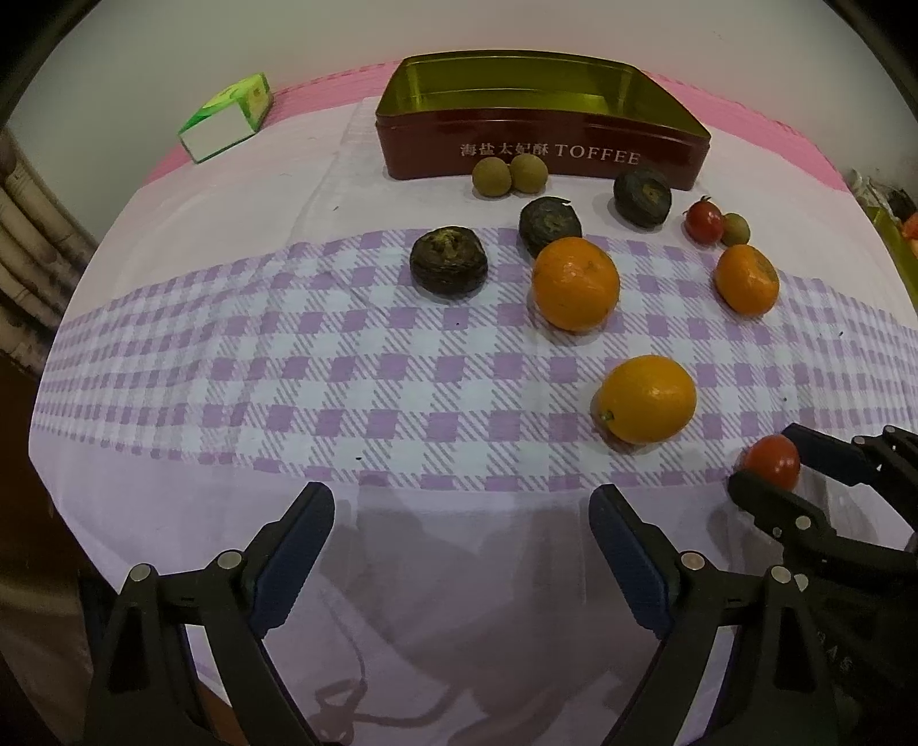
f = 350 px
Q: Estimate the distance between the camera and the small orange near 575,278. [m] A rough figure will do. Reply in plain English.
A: Seen from the camera, the small orange near 575,278 lies at a depth of 0.13m.
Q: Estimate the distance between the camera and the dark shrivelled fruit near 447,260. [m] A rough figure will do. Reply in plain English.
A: Seen from the camera, the dark shrivelled fruit near 447,260 lies at a depth of 0.15m.
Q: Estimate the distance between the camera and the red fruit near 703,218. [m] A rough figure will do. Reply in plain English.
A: Seen from the camera, the red fruit near 703,218 lies at a depth of 0.16m.
